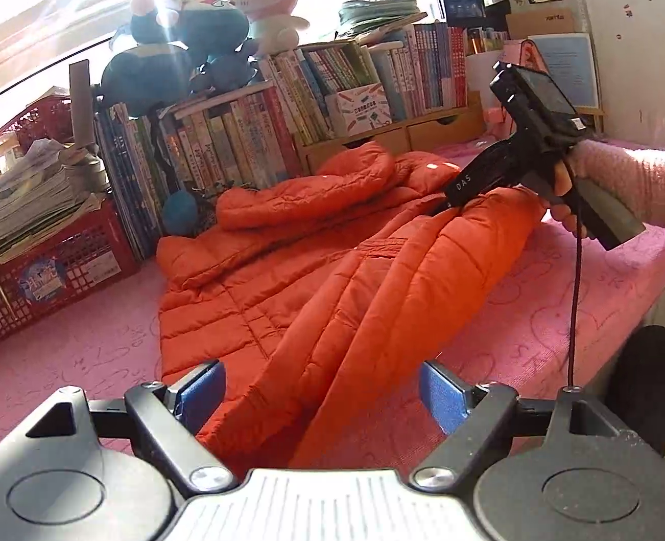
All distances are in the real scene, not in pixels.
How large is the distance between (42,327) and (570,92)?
1189 mm

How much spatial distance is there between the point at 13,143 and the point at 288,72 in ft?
1.79

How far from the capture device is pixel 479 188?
30.5cm

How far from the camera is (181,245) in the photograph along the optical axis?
45.2cm

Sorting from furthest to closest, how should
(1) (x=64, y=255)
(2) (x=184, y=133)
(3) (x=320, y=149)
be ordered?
(3) (x=320, y=149)
(2) (x=184, y=133)
(1) (x=64, y=255)

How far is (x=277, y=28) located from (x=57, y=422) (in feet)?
2.63

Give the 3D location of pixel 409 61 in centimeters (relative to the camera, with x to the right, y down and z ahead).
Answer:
(17.5, -46.9, 75.3)

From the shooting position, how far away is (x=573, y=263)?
0.31 m

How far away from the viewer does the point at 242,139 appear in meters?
0.69

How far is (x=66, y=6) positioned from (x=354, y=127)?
0.70 m

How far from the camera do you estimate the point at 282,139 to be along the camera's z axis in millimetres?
695

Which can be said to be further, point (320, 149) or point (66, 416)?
point (320, 149)

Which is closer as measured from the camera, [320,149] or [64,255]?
[64,255]

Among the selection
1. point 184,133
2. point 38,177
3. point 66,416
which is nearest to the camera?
point 66,416

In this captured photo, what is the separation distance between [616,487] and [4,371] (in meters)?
0.65

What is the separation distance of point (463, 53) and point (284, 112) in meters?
0.48

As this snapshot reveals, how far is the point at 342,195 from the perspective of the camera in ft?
1.46

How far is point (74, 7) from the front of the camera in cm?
52.3

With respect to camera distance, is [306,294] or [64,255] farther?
[64,255]

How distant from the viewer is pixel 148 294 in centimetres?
50.1

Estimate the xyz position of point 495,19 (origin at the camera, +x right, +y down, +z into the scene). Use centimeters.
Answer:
(42.8, -65.3, 76.8)

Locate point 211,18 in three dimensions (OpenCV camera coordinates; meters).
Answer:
(-0.216, -0.456, 0.556)

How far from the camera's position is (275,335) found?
0.971ft
